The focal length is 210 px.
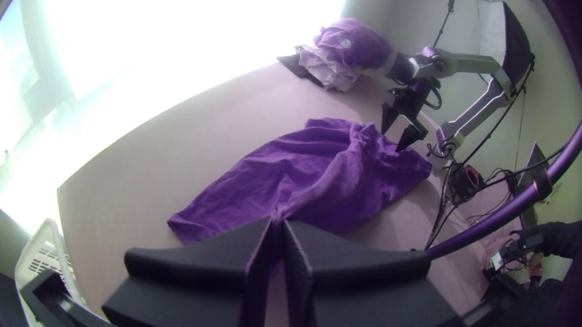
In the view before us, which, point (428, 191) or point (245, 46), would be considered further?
point (245, 46)

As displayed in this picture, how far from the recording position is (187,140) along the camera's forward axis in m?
0.485

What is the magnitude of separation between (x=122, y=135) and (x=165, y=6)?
1.313 ft

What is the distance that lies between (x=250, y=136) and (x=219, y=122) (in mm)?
97

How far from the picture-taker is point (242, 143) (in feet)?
1.618

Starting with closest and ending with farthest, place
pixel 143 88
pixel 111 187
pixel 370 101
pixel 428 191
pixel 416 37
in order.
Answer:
1. pixel 111 187
2. pixel 428 191
3. pixel 143 88
4. pixel 370 101
5. pixel 416 37

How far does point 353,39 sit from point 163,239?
749 millimetres

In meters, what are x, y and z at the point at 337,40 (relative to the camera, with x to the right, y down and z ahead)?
(0.197, -0.405, 0.559)

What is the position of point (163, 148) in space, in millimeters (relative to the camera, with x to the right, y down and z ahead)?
(-279, -48, 466)

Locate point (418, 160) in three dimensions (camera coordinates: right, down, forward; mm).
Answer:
(377, -18, 462)

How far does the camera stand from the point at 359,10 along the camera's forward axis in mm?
1019

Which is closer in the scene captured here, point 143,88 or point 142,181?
point 142,181

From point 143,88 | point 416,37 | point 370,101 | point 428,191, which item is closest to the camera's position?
point 428,191

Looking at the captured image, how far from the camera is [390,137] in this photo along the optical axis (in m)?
0.567

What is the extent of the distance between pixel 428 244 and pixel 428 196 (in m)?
0.142

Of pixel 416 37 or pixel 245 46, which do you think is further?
pixel 416 37

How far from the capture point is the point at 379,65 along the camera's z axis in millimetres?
652

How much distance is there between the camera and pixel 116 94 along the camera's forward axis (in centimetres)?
47.7

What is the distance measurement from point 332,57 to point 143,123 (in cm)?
62.3

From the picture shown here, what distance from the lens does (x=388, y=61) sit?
1.200 ft

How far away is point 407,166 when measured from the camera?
0.460 meters

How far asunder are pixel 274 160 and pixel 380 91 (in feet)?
1.894

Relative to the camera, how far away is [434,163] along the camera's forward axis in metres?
0.510
